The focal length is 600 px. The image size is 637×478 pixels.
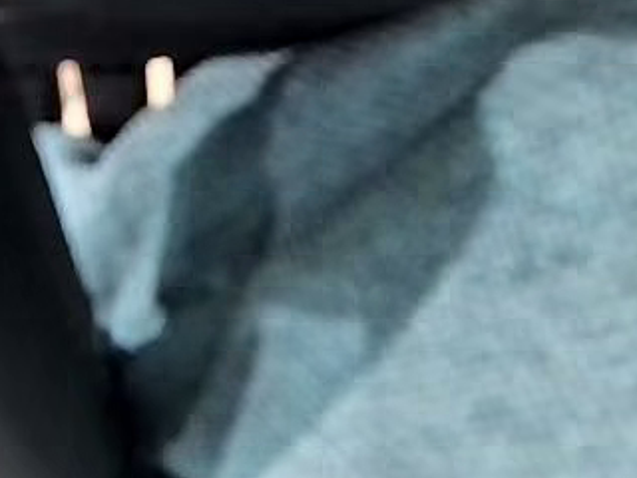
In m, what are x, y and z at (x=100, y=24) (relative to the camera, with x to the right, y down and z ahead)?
(-0.024, -0.024, 0.063)

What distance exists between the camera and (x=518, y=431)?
73mm

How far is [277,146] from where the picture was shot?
82 mm

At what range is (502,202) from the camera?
0.244 feet

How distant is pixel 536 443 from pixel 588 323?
0.014 metres

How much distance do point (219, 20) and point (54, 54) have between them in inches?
0.84

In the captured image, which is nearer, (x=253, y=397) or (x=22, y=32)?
(x=22, y=32)

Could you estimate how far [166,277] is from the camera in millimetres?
87

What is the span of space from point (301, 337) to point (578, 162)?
0.039 metres

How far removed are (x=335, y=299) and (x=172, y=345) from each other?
25 mm

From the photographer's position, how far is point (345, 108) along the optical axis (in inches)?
3.13

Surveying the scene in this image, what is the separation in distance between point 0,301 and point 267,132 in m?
0.041

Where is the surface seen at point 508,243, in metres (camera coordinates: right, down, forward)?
(0.021, 0.000, 0.074)

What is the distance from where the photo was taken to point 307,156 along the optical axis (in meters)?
0.081

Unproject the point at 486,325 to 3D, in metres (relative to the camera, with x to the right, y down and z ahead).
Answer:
(0.018, 0.010, 0.075)

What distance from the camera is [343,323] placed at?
8.1cm

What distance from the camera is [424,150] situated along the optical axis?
0.079 meters

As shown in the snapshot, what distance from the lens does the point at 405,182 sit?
79 millimetres

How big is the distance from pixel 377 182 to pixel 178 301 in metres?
0.033
